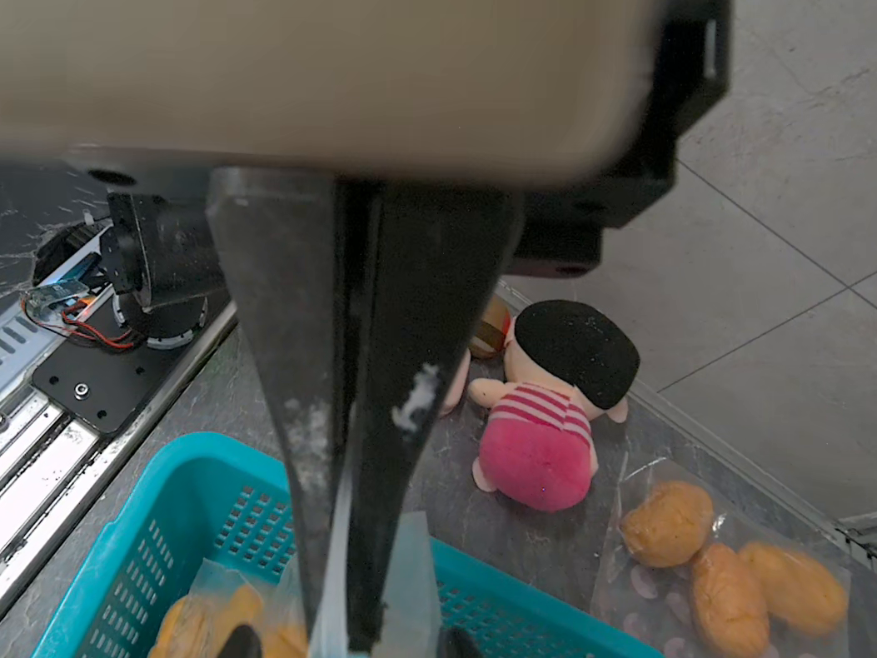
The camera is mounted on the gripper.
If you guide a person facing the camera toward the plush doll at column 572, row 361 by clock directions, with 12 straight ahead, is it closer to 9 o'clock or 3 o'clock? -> 9 o'clock.
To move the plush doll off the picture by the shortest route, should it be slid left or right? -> Right.
